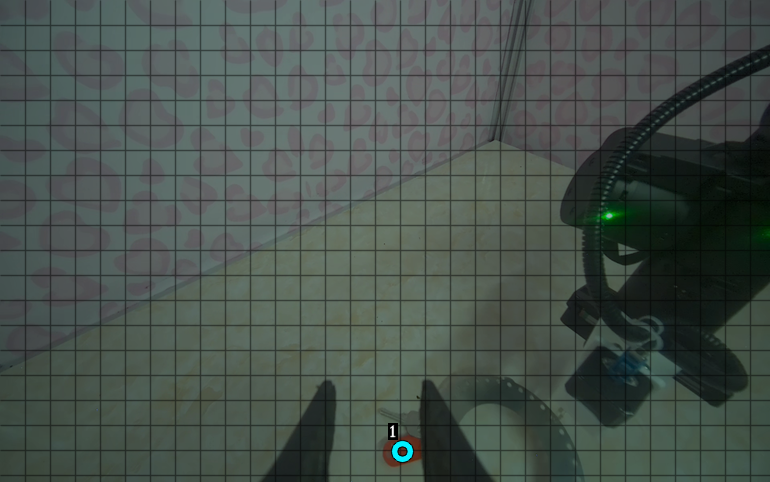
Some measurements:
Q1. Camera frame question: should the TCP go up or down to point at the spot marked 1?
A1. Down.

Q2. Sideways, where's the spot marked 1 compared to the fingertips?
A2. Right: 3.2 centimetres.

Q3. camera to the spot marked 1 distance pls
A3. 28.8 centimetres.

